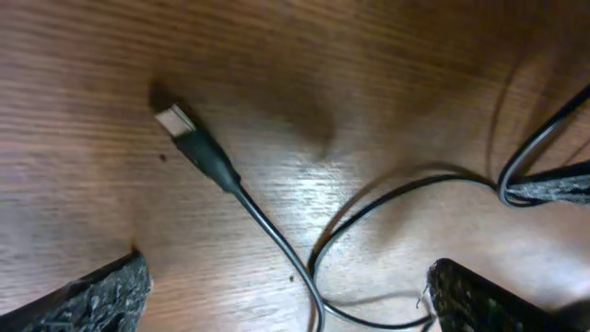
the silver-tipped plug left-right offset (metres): left: 0.031
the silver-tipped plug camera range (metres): 0.078
